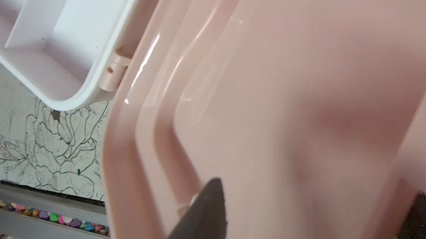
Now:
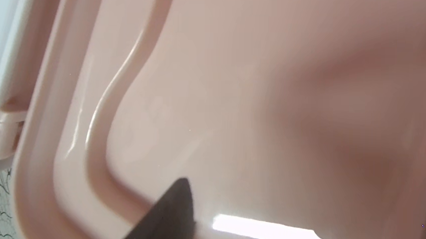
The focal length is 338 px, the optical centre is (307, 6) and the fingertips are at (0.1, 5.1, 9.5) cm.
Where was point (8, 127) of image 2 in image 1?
[119, 68]
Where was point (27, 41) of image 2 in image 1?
[141, 5]
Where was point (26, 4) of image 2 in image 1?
out of view
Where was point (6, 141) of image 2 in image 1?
[115, 79]
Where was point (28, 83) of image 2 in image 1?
[134, 38]
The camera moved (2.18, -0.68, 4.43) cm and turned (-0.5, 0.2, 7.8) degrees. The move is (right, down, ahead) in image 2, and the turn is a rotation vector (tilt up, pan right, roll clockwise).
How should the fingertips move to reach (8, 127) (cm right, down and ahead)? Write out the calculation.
In image 1: (119, 68)
Lens distortion: small
Without the rotation = (119, 68) rotated by (0.5, -0.2, -7.8) degrees = (128, 90)
Shift in x = 128 - 8 = 120 px
Pixels from centre = 128 - 307 = -179 px
Depth = (focal length · move right - pixels from centre · move ahead) / shift = (338 · 2.18 - (-179) · 4.43) / 120 = (736.84 - (-792.97)) / 120 = 1529.81 / 120 = 12.7 cm
Right of the camera ≈ -11.3 cm
Down from the camera ≈ 4.3 cm
Offset = (right, down, depth) - fingertips = (-11.3, 4.3, 12.7) - (0.1, 5.1, 9.5) = (-11.4, -0.8, 3.2) cm
Is that point where the fingertips would close? no
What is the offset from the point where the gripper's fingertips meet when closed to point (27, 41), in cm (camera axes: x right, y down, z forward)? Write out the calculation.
In image 1: (141, 5)
Lens distortion: small
Without the rotation = (141, 5) rotated by (0.5, -0.2, -7.8) degrees = (141, 25)
Shift in x = 141 - 27 = 114 px
Pixels from centre = 141 - 307 = -166 px
Depth = (focal length · move right - pixels from centre · move ahead) / shift = (338 · 2.18 - (-166) · 4.43) / 114 = (736.84 - (-735.38)) / 114 = 1472.22 / 114 = 12.9 cm
Right of the camera = (x - centre x) · depth / focal length = (27 - 307) · 12.9 / 338 = -10.7 cm
Down from the camera = (y - centre y) · depth / focal length = (41 - 6) · 12.9 / 338 = 1.3 cm
Offset = (right, down, depth) - fingertips = (-10.7, 1.3, 12.9) - (0.1, 5.1, 9.5) = (-10.8, -3.8, 3.4) cm
Is that point where the fingertips would close? no
